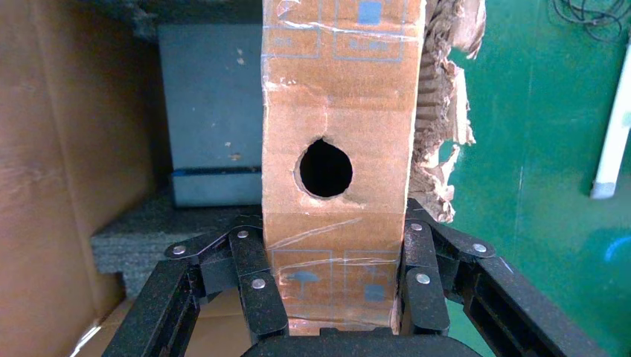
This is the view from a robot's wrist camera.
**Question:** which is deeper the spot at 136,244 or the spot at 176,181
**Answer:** the spot at 176,181

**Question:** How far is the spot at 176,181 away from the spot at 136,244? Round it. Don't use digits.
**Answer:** nine centimetres

